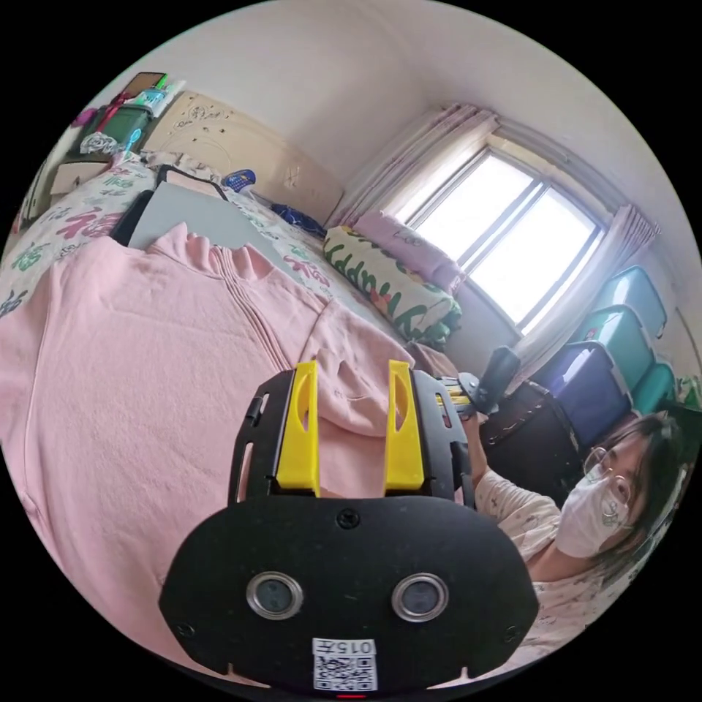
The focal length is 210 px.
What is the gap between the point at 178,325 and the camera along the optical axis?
0.170 metres

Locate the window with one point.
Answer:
(511, 248)

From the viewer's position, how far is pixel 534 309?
1.136 meters

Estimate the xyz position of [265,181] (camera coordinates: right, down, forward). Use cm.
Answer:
(-72.7, -141.6, 120.0)

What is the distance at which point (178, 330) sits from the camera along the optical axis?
0.167 metres

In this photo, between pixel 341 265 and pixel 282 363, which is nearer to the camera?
pixel 282 363

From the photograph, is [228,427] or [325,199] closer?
[228,427]

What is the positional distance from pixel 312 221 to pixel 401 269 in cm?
110.8

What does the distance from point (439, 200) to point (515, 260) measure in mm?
875

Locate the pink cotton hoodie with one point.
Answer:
(146,351)

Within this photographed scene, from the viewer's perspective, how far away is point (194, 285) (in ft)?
0.728

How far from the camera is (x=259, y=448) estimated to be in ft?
0.226

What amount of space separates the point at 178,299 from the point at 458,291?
1.451 m

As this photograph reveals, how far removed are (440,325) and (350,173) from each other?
1.819 meters

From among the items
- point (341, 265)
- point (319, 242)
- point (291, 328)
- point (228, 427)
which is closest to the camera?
point (228, 427)

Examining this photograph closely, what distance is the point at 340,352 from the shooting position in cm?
36.3

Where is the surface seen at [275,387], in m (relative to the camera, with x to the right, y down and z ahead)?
(-0.040, 0.015, 0.096)

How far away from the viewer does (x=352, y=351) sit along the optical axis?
396 mm

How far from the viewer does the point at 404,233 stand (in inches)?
40.33
